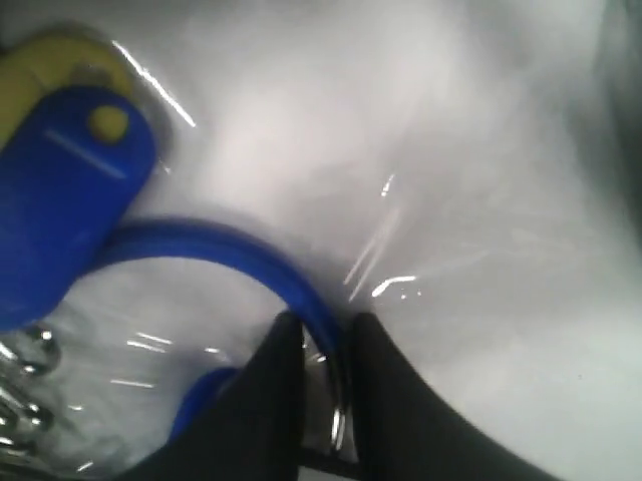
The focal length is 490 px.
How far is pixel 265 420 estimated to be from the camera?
0.074 metres

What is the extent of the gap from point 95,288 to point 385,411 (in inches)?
2.66

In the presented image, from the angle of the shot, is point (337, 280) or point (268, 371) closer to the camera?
point (268, 371)

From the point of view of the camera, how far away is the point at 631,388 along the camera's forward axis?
132mm

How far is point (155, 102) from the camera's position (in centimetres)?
10.1

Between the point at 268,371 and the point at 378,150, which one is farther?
the point at 378,150

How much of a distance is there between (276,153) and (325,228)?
2.0 centimetres

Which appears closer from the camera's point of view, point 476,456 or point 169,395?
point 476,456

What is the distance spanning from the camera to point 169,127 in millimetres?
102

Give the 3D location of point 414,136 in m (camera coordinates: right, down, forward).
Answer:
(0.022, -0.019, 0.116)

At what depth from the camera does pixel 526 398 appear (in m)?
0.128

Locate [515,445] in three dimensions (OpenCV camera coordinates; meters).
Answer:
(0.050, 0.059, 0.129)

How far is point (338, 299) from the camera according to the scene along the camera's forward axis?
11.7 centimetres

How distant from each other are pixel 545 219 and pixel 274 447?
93mm

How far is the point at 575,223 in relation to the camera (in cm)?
12.8

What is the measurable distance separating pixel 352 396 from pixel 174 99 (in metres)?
0.074

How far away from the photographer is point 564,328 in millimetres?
129
